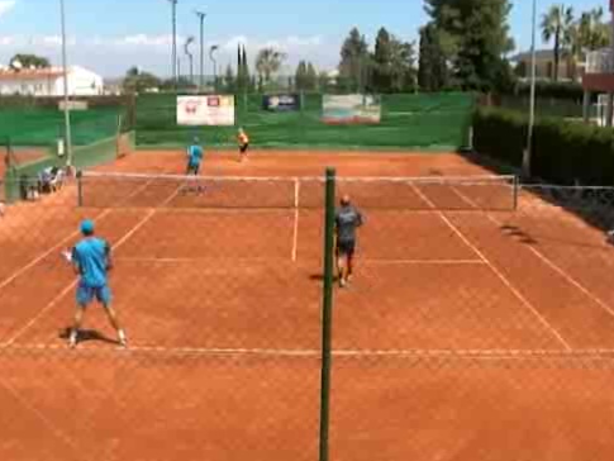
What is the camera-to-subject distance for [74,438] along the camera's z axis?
27.3ft

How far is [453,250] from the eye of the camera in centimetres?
1864

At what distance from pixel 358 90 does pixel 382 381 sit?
2150 inches

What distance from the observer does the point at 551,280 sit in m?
15.8

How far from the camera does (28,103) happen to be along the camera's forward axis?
62.6m

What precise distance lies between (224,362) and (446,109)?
3680 centimetres

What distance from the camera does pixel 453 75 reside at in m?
71.5

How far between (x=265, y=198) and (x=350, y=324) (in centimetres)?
1459

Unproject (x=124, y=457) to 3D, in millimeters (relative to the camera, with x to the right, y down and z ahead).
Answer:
(-1637, 2040, 7873)

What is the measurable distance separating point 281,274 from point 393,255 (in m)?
2.95

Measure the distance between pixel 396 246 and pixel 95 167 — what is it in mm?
19533

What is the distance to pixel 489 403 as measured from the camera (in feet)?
30.8

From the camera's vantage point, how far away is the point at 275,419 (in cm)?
884

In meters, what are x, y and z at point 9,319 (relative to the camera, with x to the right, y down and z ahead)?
(-4.35, 1.30, 12.82)

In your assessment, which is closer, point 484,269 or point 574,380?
point 574,380

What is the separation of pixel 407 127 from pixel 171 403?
38355 millimetres

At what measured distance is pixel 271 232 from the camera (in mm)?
20806

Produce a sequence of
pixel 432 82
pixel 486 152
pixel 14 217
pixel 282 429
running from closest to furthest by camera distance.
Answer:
pixel 282 429, pixel 14 217, pixel 486 152, pixel 432 82

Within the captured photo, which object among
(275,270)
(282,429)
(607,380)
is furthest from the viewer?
(275,270)

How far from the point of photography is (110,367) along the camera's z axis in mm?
10537

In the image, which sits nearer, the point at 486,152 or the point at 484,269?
the point at 484,269

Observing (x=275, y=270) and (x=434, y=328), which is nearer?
(x=434, y=328)

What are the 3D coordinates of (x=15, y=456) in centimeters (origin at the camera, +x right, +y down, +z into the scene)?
(-262, 203, 787)
